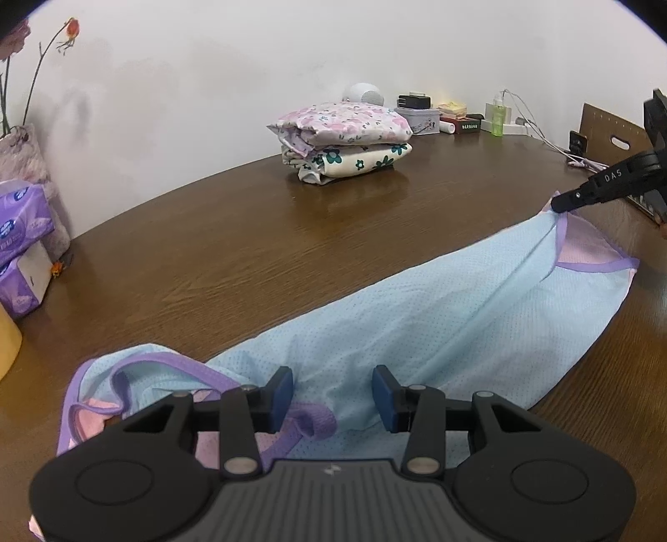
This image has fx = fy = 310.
checking depth order, the spot at pixel (89, 226) or the spot at pixel (463, 289) nearer the camera?
spot at pixel (463, 289)
checking depth order, the spot at pixel (430, 252) or the spot at pixel (576, 170) nearer the camera?
spot at pixel (430, 252)
checking depth order, the spot at pixel (573, 207) or the spot at pixel (563, 140) nearer the camera?
spot at pixel (573, 207)
